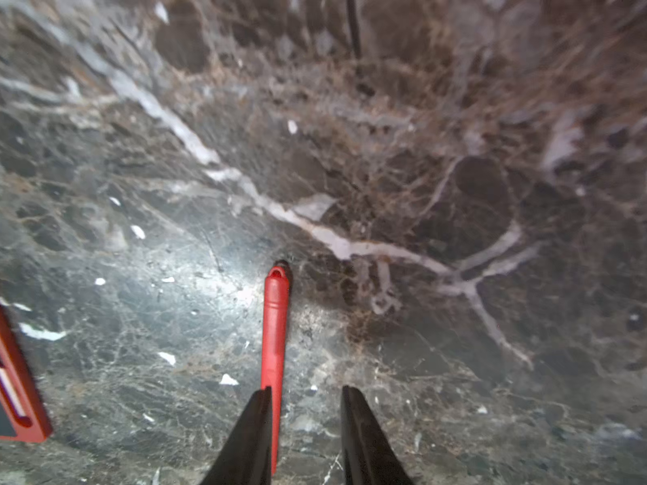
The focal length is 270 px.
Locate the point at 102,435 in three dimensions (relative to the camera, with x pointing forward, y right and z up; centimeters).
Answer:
(13.5, -11.9, -9.7)

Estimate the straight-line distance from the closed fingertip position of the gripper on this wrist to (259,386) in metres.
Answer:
0.037

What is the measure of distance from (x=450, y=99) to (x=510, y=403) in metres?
0.117

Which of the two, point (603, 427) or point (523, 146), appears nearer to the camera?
point (523, 146)

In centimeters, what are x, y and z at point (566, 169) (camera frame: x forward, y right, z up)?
(9.1, 7.5, 2.1)

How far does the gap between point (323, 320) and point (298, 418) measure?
0.053 meters

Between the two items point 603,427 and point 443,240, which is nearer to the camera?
point 443,240

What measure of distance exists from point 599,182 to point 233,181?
11.7 cm

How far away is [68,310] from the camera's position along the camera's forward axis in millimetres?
111

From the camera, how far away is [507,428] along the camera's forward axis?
0.125m

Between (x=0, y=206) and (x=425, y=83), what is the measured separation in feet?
0.524

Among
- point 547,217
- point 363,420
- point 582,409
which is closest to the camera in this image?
point 363,420

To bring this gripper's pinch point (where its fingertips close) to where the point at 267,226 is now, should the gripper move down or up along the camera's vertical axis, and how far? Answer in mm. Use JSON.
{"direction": "up", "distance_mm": 58}

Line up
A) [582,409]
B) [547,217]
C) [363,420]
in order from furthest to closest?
[582,409]
[547,217]
[363,420]

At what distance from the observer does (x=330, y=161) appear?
3.59 inches

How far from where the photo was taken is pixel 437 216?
3.80 inches

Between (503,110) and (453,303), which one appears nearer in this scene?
(503,110)

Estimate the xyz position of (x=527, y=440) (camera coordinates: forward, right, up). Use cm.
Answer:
(12.7, 9.0, -8.2)

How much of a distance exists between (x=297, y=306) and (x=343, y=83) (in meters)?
0.075

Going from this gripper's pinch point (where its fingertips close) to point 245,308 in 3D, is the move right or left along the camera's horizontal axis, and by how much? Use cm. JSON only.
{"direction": "left", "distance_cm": 2.5}

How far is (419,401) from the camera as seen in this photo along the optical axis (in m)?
0.122

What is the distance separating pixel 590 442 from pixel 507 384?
0.049 meters

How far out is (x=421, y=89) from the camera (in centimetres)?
8.5

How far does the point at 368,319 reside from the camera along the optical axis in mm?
109

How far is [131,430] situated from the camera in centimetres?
13.3

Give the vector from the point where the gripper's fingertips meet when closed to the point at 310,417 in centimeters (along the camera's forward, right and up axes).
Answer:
(3.3, 0.0, -2.4)

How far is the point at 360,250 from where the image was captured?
10.1 cm
